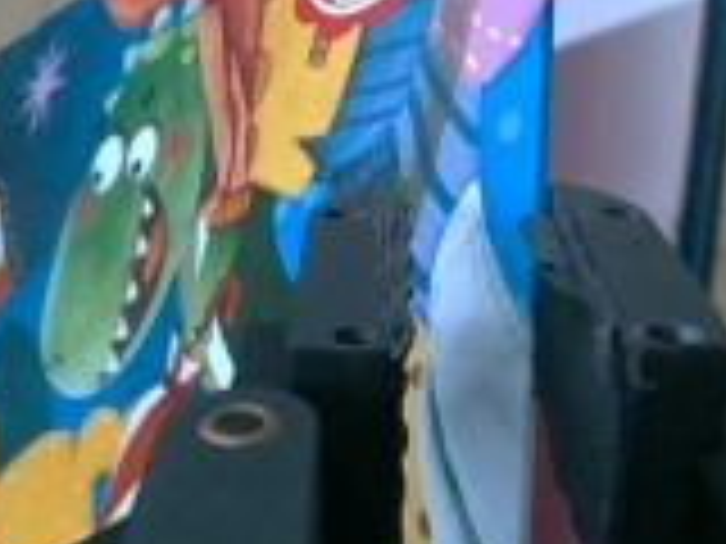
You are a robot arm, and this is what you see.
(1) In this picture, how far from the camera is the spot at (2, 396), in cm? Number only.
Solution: 20.7
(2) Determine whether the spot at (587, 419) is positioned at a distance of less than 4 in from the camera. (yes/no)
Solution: yes
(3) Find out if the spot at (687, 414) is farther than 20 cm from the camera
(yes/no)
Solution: no
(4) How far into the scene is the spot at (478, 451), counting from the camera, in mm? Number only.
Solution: 95
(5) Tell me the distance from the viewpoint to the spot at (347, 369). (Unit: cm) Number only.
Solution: 7.7
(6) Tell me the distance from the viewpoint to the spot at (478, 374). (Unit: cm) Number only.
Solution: 9.8
